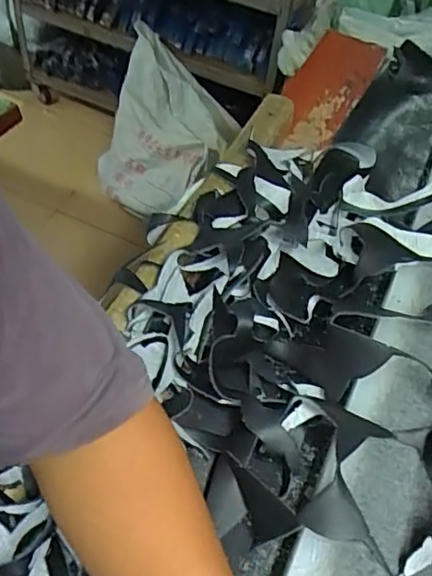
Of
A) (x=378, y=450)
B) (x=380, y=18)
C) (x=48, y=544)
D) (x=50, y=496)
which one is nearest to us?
(x=50, y=496)

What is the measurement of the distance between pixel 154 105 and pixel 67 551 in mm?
1534

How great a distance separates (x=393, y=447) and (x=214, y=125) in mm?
1449

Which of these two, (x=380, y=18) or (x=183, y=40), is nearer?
(x=380, y=18)

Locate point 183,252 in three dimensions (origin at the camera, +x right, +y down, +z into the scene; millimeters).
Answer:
(-31, -34, 525)

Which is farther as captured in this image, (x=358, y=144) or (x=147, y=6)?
(x=147, y=6)

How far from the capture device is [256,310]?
506mm

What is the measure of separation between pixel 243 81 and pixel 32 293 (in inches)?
61.62

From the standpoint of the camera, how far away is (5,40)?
2.053 metres

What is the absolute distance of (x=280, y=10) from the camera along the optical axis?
1.489 m

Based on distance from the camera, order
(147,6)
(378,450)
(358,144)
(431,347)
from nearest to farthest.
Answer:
(378,450), (431,347), (358,144), (147,6)

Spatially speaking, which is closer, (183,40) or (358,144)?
(358,144)

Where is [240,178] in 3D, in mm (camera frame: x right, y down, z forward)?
(28, -124, 627)

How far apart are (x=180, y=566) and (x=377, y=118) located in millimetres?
688

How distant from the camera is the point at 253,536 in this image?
1.451 feet

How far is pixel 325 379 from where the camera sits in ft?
1.700

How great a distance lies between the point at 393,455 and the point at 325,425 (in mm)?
69

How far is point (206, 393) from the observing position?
49.4cm

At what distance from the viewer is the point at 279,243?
59.3cm

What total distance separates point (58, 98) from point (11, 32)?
30.4 cm

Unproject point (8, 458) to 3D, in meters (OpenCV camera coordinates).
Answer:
(-0.121, 0.100, 0.319)

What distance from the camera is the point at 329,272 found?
0.622m

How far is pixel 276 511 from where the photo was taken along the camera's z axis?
429 millimetres
